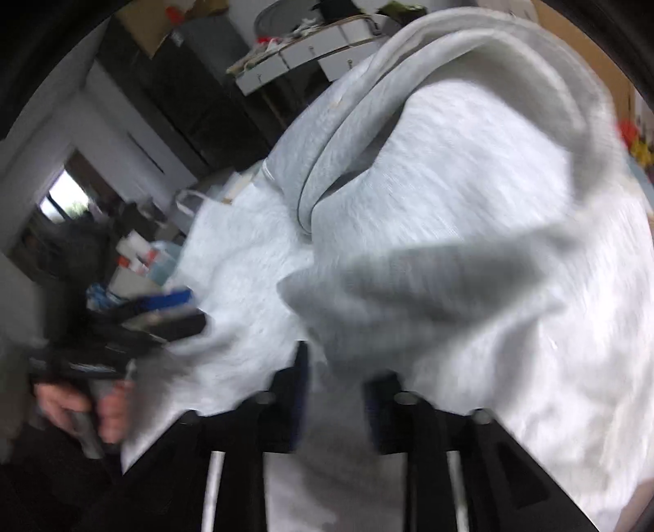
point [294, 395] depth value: 8.0 centimeters
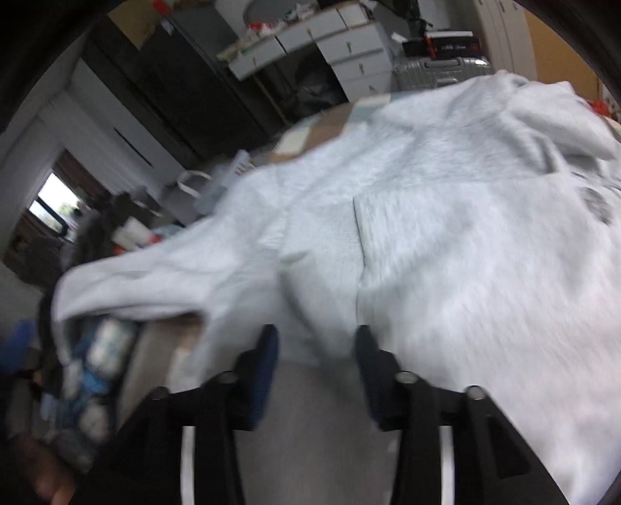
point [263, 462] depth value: 11.2 centimeters
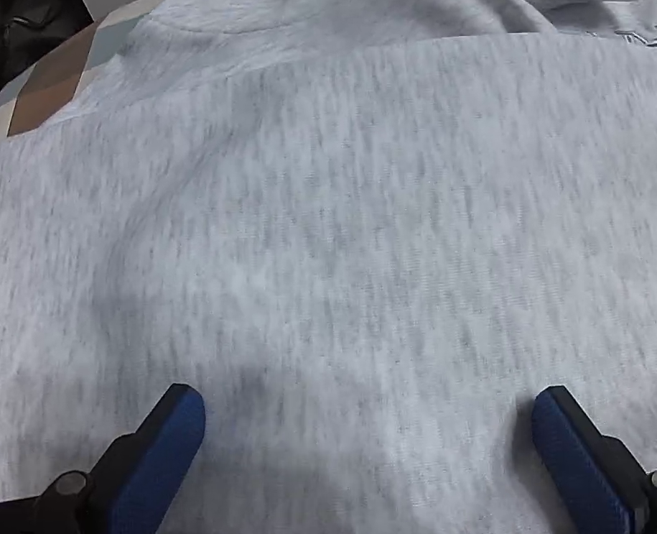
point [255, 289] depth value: 11.1 centimeters
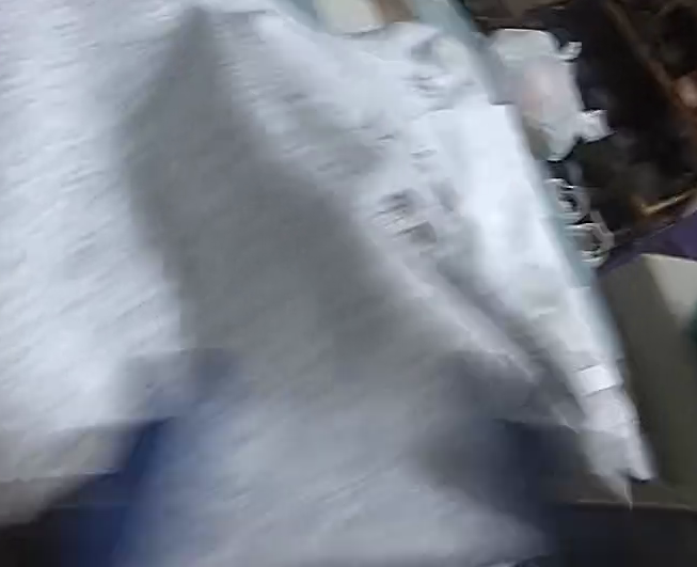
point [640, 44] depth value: 131.5 centimeters
